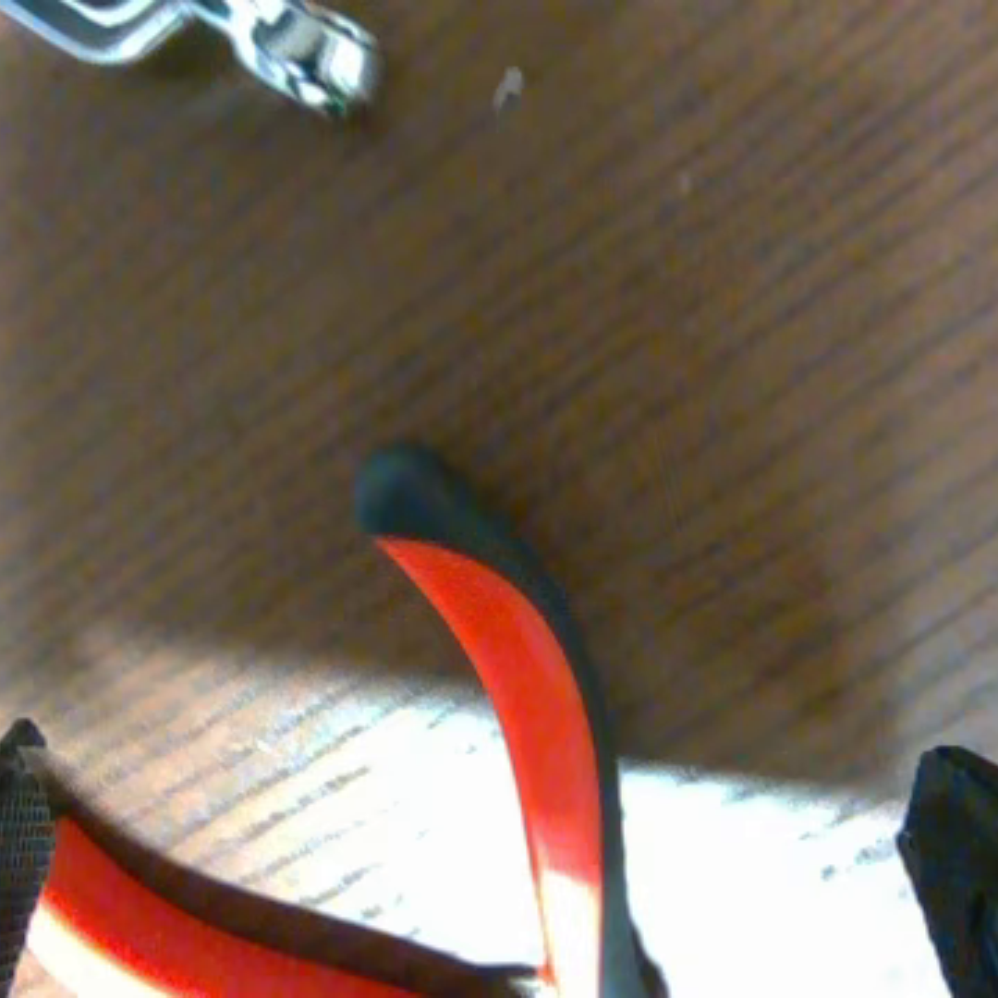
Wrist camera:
Is the red pliers sitting left or right of the fingertips?
1) right
2) left
=> 2
Please estimate how far the red pliers lies ahead of the gripper tips along its pointing axis. In centimeters, please. Roughly is fine.
=> 1 centimeter.
How should the TCP move vertically in its camera image, up or down, to point straight at the red pliers?
1) down
2) up
=> 1
